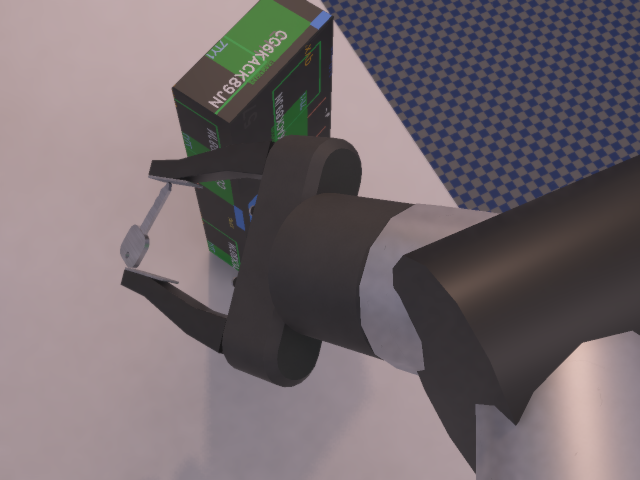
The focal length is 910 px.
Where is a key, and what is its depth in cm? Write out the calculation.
Pixel: (138, 234)
Opposite edges: (126, 263), (167, 182)
Apparent span = √((167 - 126)² + (263 - 182)²) = 91 px
Actual span ≈ 5.2 cm
Distance from the camera = focal length × actual span / apparent span = 910 × 5.2 / 91 = 52.0 cm
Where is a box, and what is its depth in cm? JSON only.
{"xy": [255, 103], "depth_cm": 48.6}
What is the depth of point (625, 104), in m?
1.532
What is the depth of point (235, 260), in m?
0.638
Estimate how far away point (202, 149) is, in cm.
52.3
